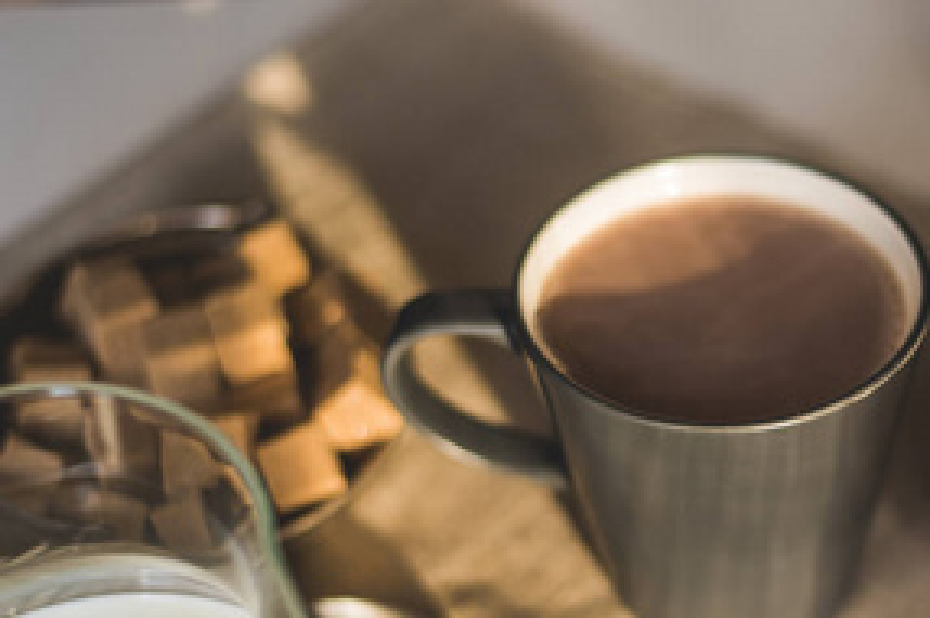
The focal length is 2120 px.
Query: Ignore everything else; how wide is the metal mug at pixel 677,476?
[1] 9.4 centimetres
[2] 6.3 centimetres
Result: [1] 9.4 centimetres
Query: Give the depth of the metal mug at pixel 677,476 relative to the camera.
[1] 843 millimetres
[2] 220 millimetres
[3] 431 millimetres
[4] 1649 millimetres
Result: [3] 431 millimetres
